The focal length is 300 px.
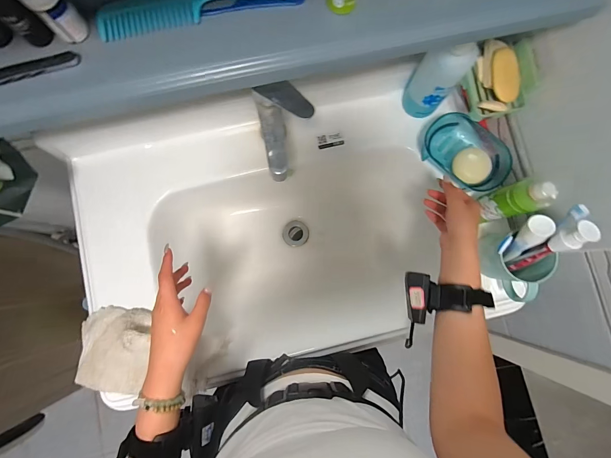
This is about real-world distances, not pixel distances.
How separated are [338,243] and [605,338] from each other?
0.539 meters

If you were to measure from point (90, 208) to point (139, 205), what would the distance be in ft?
0.263

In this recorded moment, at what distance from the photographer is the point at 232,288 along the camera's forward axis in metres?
0.686

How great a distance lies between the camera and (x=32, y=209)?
0.995 m

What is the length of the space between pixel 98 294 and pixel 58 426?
1296mm

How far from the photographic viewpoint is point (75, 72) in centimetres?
31.5

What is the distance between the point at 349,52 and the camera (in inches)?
16.14

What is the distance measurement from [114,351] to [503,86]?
0.777m

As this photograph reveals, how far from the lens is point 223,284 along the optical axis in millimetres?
679

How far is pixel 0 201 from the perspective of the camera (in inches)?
16.40

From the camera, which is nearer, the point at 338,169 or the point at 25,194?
the point at 25,194

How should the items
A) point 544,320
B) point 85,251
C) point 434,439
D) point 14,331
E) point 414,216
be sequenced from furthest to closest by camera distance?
1. point 14,331
2. point 544,320
3. point 414,216
4. point 85,251
5. point 434,439

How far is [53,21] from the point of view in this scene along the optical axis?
0.288 meters

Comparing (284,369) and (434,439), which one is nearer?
(434,439)

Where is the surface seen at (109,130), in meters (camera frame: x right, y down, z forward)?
(-0.352, -0.177, 0.543)

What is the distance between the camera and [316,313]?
71.4cm

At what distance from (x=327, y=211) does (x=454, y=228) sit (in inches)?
12.92

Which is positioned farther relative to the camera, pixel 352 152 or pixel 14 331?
pixel 14 331

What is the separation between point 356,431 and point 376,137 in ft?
1.776

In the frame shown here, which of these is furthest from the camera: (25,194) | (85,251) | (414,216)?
(414,216)

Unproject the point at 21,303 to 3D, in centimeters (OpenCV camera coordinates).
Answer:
(-87.9, 23.0, 93.7)

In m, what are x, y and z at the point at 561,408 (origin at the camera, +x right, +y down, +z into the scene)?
(1.140, 0.800, 1.371)

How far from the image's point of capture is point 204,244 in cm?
65.9
